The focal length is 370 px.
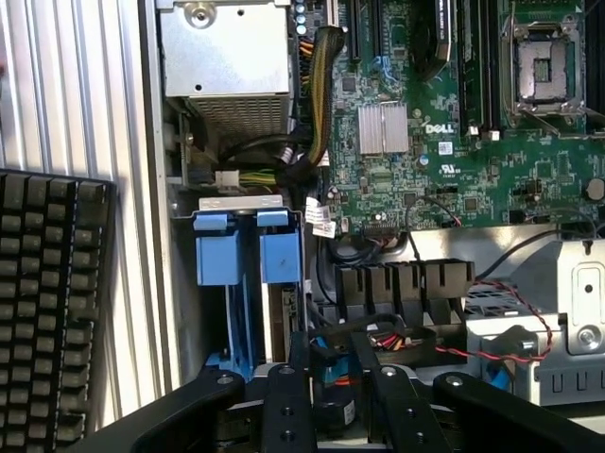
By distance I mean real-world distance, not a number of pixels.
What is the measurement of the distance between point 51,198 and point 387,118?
300 millimetres

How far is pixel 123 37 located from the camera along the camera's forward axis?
1.138ft

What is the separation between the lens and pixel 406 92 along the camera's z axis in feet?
1.118

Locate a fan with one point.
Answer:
[333,413]

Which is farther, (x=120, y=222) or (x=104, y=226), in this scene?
(x=120, y=222)

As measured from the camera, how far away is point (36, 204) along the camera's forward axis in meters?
0.314

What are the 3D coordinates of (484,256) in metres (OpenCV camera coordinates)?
(0.180, 0.025, 0.364)

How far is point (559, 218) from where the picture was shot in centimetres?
35.6

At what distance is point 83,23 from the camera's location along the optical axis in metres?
0.344

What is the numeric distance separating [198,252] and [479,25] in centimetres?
31.9

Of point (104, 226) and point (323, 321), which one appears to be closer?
point (323, 321)

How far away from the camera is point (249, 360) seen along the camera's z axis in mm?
246

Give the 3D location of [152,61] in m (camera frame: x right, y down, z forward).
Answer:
(-0.073, -0.083, 0.181)

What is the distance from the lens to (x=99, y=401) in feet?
1.172

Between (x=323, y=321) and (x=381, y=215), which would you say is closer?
(x=323, y=321)

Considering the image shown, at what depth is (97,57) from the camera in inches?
13.64

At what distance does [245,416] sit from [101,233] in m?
0.289

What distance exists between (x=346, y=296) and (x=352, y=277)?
14 mm
